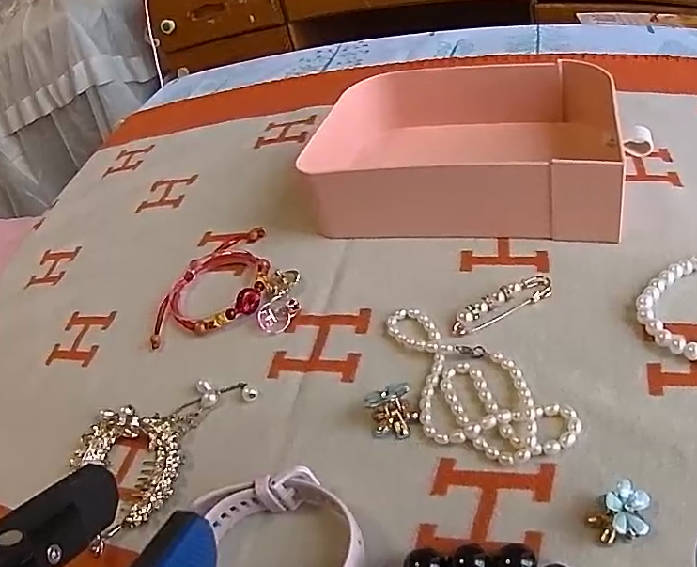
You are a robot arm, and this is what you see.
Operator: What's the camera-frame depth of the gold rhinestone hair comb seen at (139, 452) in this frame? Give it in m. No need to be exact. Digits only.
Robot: 0.26
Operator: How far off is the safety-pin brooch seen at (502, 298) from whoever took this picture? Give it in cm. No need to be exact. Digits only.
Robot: 26
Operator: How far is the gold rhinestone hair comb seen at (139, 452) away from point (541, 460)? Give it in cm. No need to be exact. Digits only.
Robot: 19
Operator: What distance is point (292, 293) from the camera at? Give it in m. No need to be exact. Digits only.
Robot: 0.31
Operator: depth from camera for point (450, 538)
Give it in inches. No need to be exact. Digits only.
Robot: 8
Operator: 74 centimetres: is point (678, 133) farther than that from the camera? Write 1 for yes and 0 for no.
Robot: 0
